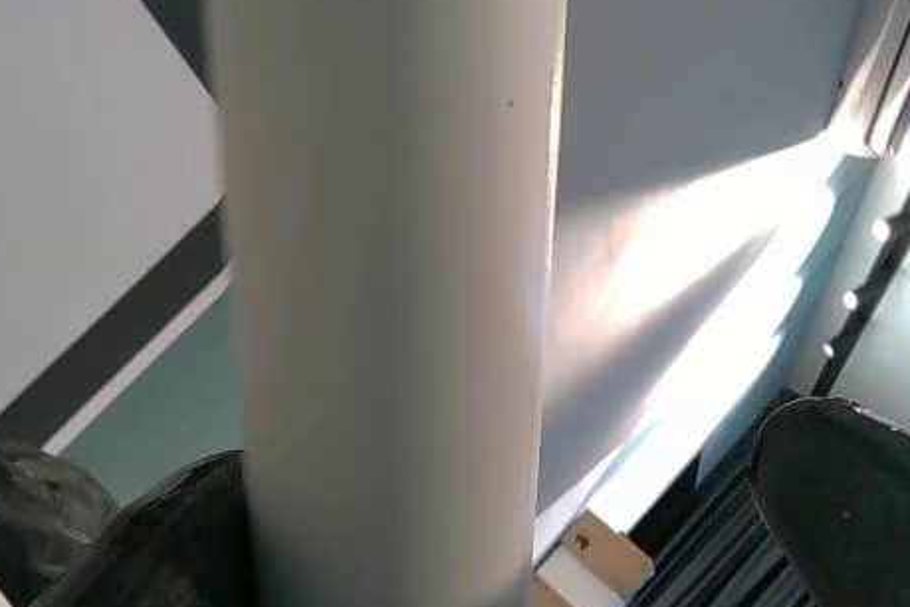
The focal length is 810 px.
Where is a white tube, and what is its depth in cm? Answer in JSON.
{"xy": [385, 24], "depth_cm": 6.7}
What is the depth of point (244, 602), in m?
0.082
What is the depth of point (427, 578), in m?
0.082
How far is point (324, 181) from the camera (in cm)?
7.1
